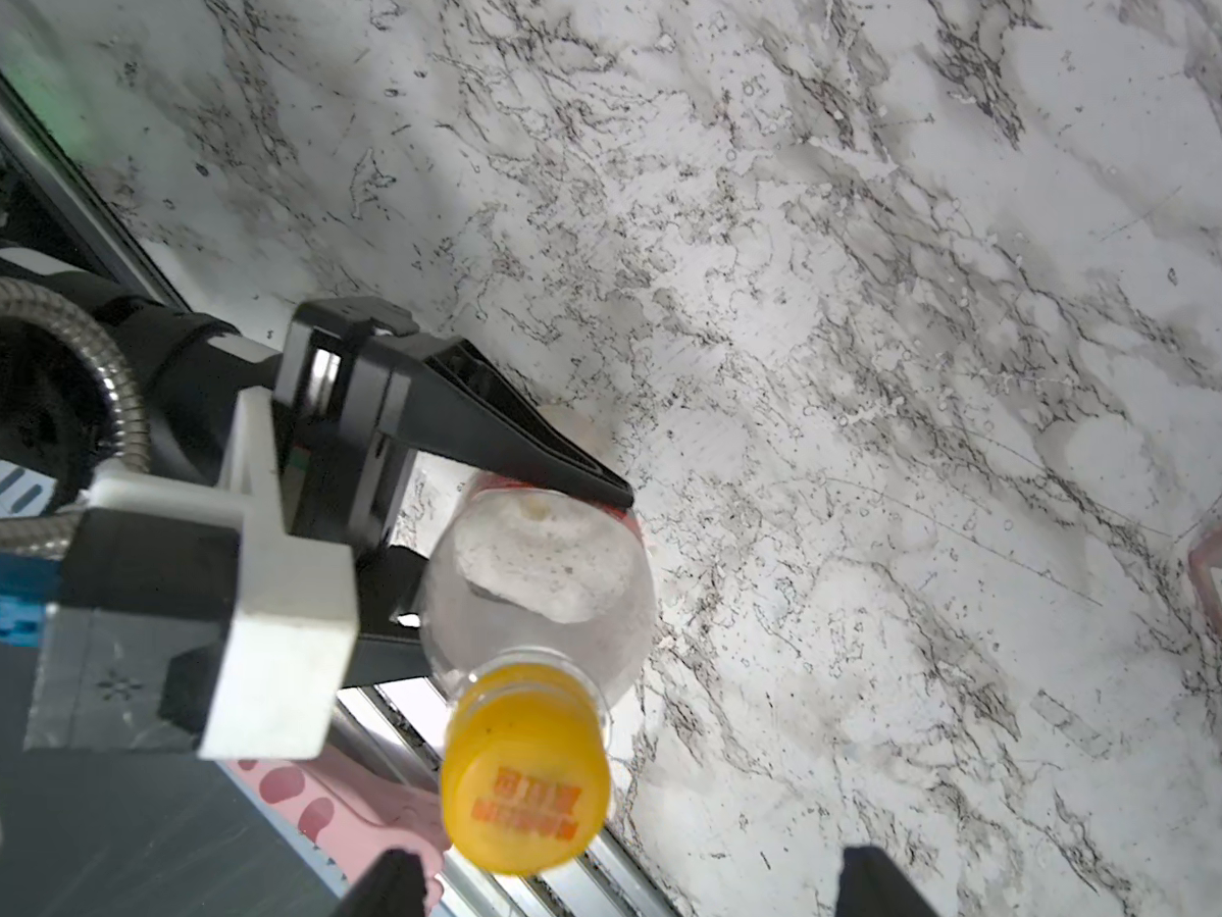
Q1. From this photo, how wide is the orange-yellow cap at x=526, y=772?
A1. That'd be about 2.9cm.

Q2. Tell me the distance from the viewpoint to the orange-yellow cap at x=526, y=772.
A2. The camera is 11.8cm from the orange-yellow cap at x=526, y=772.

